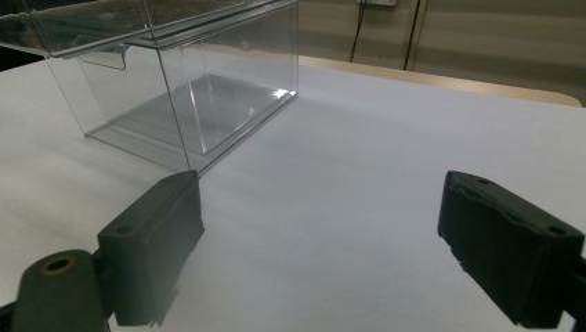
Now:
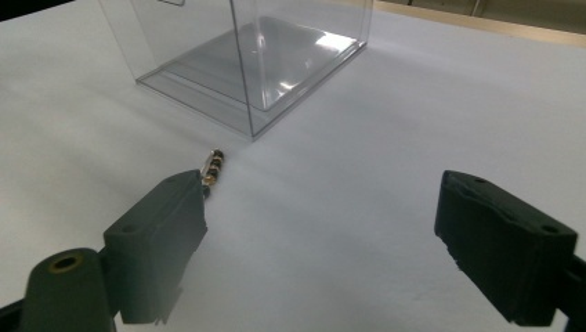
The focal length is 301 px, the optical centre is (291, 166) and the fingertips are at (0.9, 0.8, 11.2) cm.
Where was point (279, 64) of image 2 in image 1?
[217, 114]
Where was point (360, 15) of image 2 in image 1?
[289, 69]
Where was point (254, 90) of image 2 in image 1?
[194, 137]
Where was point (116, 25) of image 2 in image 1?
[66, 87]
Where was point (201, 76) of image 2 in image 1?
[147, 128]
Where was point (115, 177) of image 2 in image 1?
[60, 222]
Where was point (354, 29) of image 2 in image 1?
[285, 81]
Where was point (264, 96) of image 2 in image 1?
[203, 142]
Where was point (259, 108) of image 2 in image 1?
[198, 153]
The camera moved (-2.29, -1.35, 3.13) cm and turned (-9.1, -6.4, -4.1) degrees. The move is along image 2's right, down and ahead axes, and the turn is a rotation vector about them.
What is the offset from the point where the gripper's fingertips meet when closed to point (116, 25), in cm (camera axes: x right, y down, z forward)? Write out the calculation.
Same point in image 1: (66, 87)
Lens distortion: small
Without the rotation = (66, 87) rotated by (9.1, 6.4, 4.1) degrees = (111, 26)
Disparity in x = 111 − 116 = -5 px, too small to triangulate
Estimated depth ≈ 25.0 cm
Right of the camera ≈ -14.7 cm
Down from the camera ≈ -11.9 cm
From the fingertips = (right, down, depth) − fingertips = (-14.7, -11.9, 25.0) − (0.9, 0.8, 11.2) = (-15.6, -12.7, 13.8) cm
Between the fingers? no
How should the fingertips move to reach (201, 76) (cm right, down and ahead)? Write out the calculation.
Same point in image 1: (147, 128)
Lens distortion: small
Without the rotation = (147, 128) rotated by (9.1, 6.4, 4.1) degrees = (187, 72)
Disparity in x = 187 − 201 = -14 px
Pixels from centre = 187 − 291 = -104 px
Depth = (focal length × move right − pixels from centre × move ahead) ÷ disparity = (301 × (-2.29) − (-104) × 3.13) ÷ (-14) = (-689.29 − (-325.52)) ÷ (-14) = -363.77 ÷ (-14) = 26.0 cm
Right of the camera = (x − centre x) × depth ÷ focal length = (201 − 291) × 26.0 ÷ 301 = -7.8 cm
Down from the camera = (y − centre y) × depth ÷ focal length = (76 − 166) × 26.0 ÷ 301 = -7.8 cm
From the fingertips = (right, down, depth) − fingertips = (-7.8, -7.8, 26.0) − (0.9, 0.8, 11.2) = (-8.7, -8.6, 14.8) cm
Between the fingers? no
